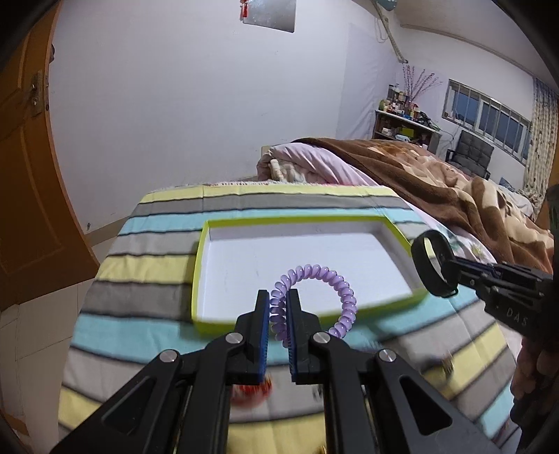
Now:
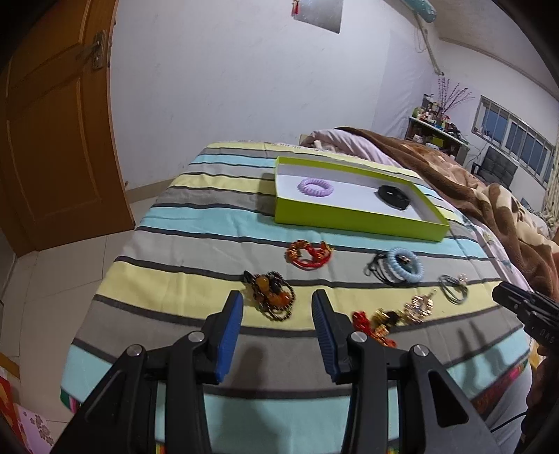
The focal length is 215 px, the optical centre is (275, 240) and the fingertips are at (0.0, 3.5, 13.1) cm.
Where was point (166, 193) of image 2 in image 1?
[91, 292]
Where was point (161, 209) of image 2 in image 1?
[86, 318]
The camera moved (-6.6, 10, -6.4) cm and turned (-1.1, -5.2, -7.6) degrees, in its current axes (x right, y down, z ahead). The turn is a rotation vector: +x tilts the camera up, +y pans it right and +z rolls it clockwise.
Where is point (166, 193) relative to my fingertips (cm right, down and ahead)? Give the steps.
Same point in image 1: (91, 292)
Lens distortion: too large to triangulate
Depth by eye ≈ 28.0 cm
Right of the camera ≈ -15.9 cm
Down from the camera ≈ -6.7 cm
Offset = (right, down, depth) - fingertips = (-15.9, -6.7, 28.0) - (0.0, 3.5, 13.1) = (-15.9, -10.2, 14.9) cm
If I closed now, would that point be between the fingertips? no
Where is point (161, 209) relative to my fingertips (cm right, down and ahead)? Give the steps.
Same point in image 1: (86, 318)
Lens distortion: too large to triangulate
Depth by eye ≈ 25.3 cm
Right of the camera ≈ -15.1 cm
Down from the camera ≈ -4.1 cm
Offset = (right, down, depth) - fingertips = (-15.1, -4.1, 25.3) - (0.0, 3.5, 13.1) = (-15.1, -7.6, 12.2) cm
If I closed now, would that point be between the fingertips? no
